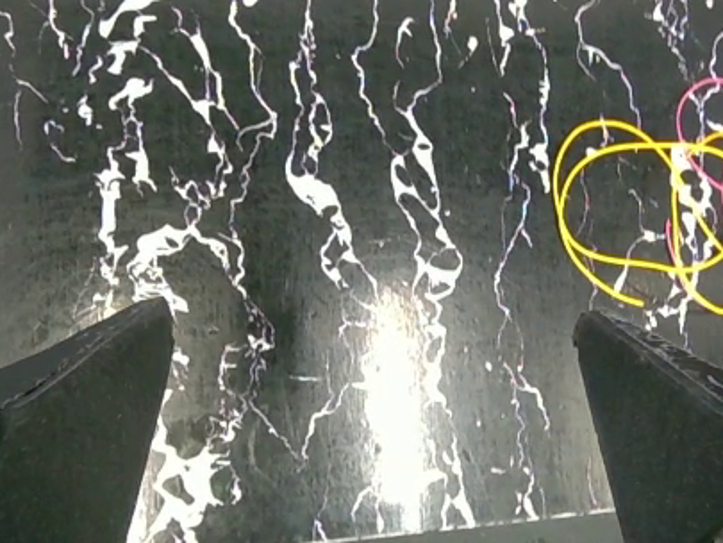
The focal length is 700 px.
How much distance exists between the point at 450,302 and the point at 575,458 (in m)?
0.108

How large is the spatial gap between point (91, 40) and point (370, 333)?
203mm

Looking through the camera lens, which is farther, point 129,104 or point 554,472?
point 554,472

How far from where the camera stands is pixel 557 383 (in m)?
0.375

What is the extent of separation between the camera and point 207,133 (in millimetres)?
352

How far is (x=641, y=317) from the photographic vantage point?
38.4 centimetres

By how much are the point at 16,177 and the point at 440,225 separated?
8.30 inches

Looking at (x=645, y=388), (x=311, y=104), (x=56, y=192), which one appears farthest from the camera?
(x=311, y=104)

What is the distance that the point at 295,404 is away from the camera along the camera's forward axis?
35.3cm

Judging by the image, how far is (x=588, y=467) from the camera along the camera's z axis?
0.375 metres

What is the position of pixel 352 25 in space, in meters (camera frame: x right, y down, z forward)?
(-0.005, -0.132, 0.367)

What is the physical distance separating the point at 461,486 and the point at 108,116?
259 millimetres

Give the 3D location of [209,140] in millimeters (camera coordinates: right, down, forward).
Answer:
(-77, -67, 352)

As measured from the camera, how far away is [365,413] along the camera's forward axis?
0.358 m

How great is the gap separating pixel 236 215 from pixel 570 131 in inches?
7.47

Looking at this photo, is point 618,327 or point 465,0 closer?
point 618,327

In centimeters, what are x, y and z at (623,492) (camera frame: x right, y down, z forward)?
(4.6, 3.9, 12.2)

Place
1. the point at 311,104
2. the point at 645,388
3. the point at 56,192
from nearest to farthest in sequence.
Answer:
the point at 645,388, the point at 56,192, the point at 311,104

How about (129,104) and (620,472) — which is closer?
(620,472)

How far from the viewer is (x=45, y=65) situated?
0.342m

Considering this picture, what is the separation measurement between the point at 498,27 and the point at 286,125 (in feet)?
0.435

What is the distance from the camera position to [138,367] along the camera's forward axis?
13.0 centimetres

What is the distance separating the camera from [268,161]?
0.357 m
